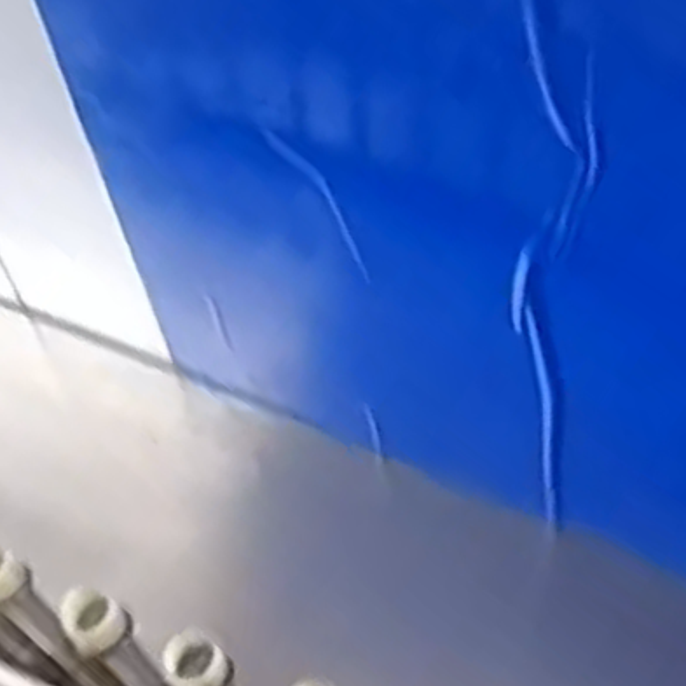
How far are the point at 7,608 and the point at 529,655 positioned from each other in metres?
0.397

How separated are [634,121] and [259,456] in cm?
34.0

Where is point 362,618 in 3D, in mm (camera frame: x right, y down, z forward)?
(13, 189, 824)

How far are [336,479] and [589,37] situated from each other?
1.065ft

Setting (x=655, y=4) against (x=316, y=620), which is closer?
(x=655, y=4)

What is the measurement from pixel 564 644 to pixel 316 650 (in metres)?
0.172

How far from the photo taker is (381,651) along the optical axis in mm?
821

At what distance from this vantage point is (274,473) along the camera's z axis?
805 mm

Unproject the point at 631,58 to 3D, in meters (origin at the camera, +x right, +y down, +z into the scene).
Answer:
(0.186, -0.184, 0.773)

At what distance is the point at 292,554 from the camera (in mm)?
827

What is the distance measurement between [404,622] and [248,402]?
0.602 feet

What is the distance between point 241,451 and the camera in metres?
0.803

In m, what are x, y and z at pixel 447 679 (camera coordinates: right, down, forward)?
(0.070, 0.227, 0.806)

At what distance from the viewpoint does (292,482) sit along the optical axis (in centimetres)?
80.3

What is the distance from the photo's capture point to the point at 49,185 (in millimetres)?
1531

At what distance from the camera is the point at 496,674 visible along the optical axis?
31.26 inches

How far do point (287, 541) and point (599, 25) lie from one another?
1.301 feet

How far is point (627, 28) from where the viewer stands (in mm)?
756

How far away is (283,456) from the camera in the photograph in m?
0.797
